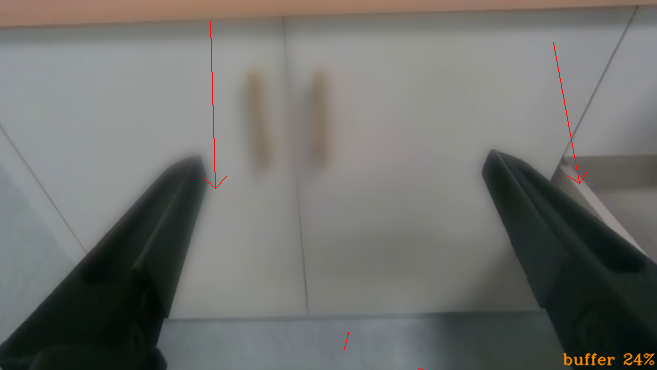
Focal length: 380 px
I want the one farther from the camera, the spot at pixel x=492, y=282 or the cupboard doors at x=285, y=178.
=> The spot at pixel x=492, y=282.
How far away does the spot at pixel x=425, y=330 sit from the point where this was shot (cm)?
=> About 86.9cm.
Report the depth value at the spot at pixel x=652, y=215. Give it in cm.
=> About 66.5cm.
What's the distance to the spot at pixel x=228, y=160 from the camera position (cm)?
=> About 50.7cm.
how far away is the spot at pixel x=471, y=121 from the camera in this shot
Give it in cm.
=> About 49.0cm.
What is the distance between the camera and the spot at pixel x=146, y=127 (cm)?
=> About 46.7cm.
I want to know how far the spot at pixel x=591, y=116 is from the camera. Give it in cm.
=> About 49.7cm.
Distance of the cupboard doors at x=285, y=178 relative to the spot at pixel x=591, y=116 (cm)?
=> About 41.5cm.
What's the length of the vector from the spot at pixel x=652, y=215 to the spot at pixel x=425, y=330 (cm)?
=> About 48.9cm.
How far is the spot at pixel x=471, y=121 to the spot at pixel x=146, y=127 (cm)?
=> About 41.6cm.
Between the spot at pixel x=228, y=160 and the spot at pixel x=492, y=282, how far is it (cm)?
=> About 56.2cm.
